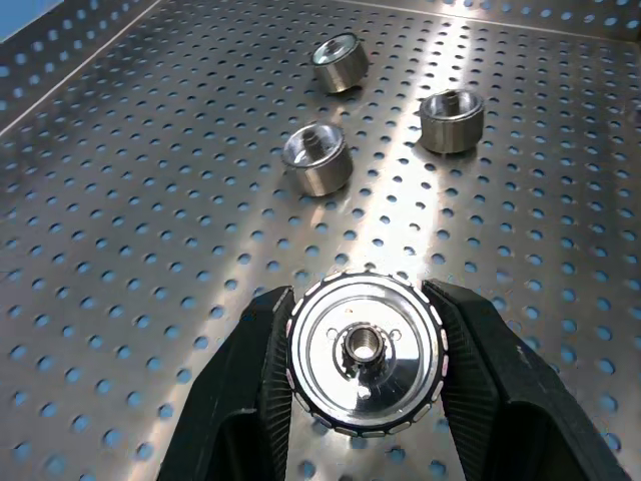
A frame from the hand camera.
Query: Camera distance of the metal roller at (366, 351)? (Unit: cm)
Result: Estimated at 8.9 centimetres.
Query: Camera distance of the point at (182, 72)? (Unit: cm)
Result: Estimated at 34.1 centimetres.
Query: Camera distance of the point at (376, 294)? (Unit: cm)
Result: Estimated at 9.2 centimetres.
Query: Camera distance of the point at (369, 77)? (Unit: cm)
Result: Estimated at 31.5 centimetres.
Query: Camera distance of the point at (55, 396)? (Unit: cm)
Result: Estimated at 19.2 centimetres.
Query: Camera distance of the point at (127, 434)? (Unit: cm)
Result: Estimated at 17.9 centimetres.
